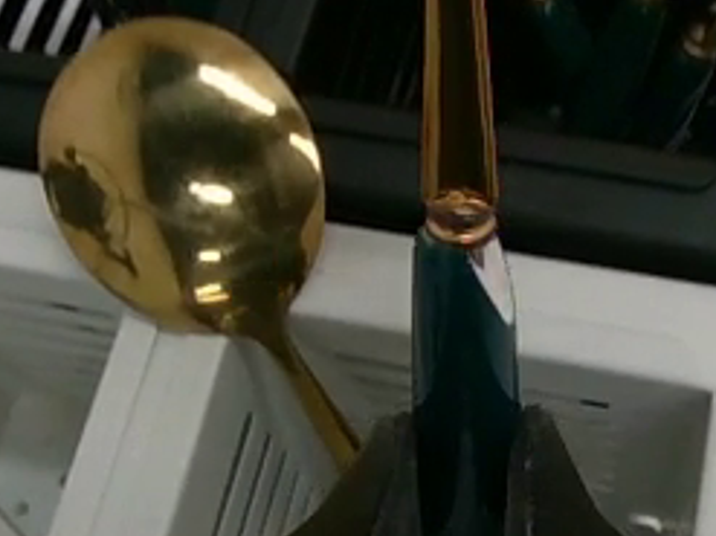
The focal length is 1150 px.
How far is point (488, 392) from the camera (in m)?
0.13
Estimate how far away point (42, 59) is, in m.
0.19
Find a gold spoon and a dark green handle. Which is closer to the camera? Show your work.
Gold spoon: pixel (178, 152), depth ≈ 16.6 cm
Dark green handle: pixel (468, 407), depth ≈ 13.5 cm
Compare the depths: 13.5 < 16.6
Closer: dark green handle
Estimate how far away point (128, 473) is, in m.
0.17
